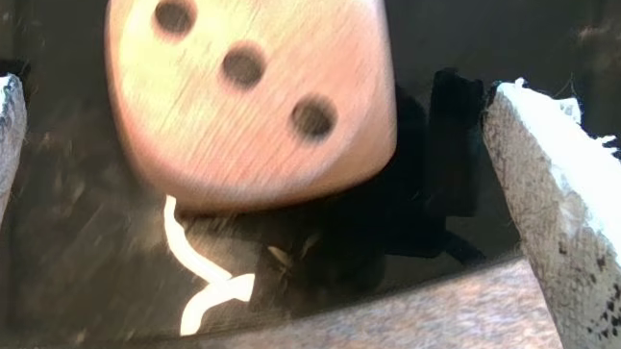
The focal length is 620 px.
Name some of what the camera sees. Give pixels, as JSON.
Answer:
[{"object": "beige die", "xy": [253, 64]}]

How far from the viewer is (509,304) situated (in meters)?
0.625

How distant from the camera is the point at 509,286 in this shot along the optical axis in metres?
0.624

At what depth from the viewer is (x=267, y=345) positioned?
635 mm

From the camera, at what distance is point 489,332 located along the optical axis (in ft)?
2.067

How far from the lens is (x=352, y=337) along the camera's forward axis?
631 millimetres

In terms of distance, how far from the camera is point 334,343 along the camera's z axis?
0.632m

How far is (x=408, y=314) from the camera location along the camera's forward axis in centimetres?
62.9
